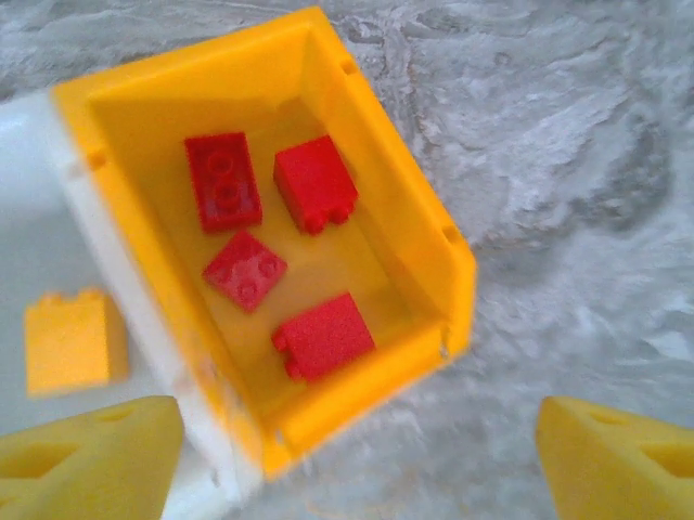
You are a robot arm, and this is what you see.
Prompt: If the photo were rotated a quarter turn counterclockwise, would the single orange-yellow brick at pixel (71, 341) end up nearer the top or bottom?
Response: bottom

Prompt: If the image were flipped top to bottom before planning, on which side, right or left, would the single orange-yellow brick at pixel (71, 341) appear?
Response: left

